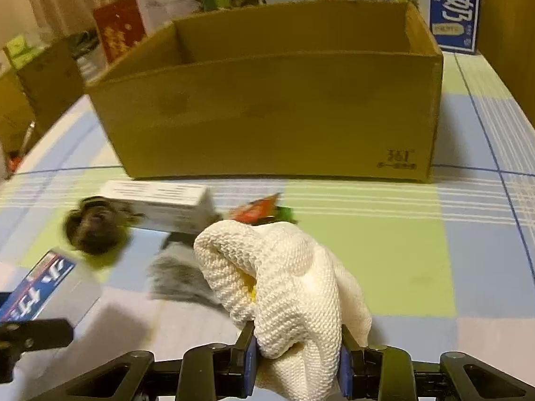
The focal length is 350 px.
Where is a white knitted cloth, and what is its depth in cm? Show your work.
Position in the image: (305, 294)
Opposite edges: (254, 226), (333, 385)
Span in the image = sqrt((333 - 254)^2 + (385 - 226)^2) = 178 px
Actual span ≈ 6.6 cm
Depth = focal length * actual span / span in the image = 350 * 6.6 / 178 = 13.0 cm
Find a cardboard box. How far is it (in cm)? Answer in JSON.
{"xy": [321, 88], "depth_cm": 26.3}
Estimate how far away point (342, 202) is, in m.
0.321
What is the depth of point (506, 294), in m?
0.238
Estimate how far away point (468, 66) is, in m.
0.498
